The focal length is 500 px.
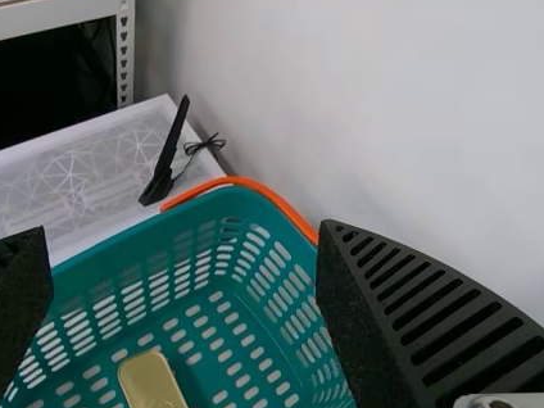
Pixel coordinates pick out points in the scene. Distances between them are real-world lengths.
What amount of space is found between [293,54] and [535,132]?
13.38 inches

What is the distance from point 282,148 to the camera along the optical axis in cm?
80.1

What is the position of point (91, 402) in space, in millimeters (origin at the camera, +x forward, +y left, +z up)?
(556, 211, -232)

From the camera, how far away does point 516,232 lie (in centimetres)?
52.1

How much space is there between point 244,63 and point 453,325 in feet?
2.493

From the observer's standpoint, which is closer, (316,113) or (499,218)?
(499,218)

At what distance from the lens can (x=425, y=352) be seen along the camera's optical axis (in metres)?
0.089

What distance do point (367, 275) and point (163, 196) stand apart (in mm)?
712

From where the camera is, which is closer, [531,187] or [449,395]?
[449,395]

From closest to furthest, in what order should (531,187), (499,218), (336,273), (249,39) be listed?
(336,273), (531,187), (499,218), (249,39)

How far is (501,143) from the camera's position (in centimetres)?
50.2

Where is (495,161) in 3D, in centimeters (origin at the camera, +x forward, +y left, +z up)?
(51.4, -21.6, 4.1)

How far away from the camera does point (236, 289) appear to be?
0.665 meters

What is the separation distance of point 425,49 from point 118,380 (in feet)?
1.564

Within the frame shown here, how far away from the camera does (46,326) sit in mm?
472

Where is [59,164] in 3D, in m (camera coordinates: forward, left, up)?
(0.783, 0.344, 0.064)

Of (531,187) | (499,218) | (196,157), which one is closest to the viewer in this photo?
(531,187)

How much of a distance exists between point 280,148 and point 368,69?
0.784 feet

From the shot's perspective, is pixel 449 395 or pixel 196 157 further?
pixel 196 157

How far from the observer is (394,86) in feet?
1.906

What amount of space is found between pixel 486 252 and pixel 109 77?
1.102 metres

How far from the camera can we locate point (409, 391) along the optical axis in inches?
3.18

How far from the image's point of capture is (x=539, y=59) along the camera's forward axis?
0.448 metres
